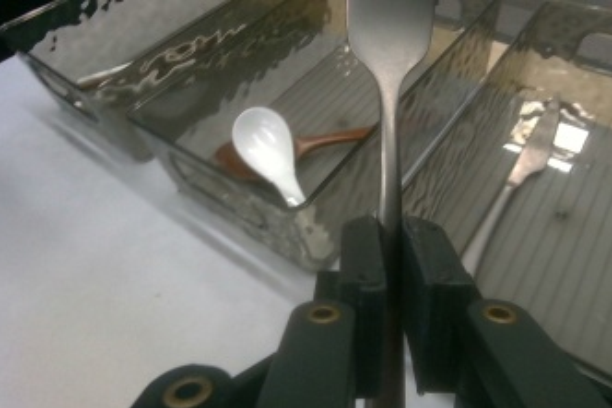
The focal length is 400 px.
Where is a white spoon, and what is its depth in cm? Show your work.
Pixel: (262, 141)
Edges: (258, 171), (292, 137)
Size in pixels = sqrt((292 - 258)^2 + (171 - 137)^2) = 48 px
Real size ≈ 3.8 cm
Distance from the camera = focal length * real size / size in pixels = 400 * 3.8 / 48 = 31.7 cm
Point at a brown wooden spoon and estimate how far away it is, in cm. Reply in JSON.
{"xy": [343, 137], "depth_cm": 32.3}
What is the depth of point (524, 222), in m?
0.277
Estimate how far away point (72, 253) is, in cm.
29.5
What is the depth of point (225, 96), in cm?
32.3
